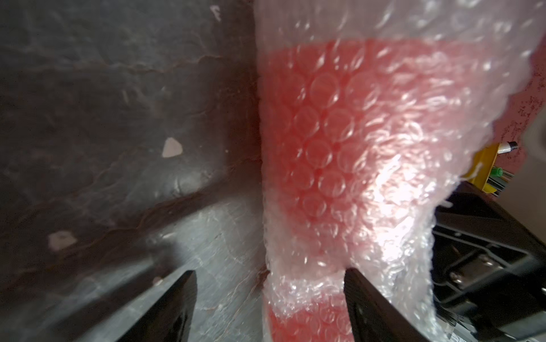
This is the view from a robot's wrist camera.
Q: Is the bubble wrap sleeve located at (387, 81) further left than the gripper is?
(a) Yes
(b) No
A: (b) No
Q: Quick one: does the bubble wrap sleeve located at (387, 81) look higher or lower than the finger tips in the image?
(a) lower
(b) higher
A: (b) higher
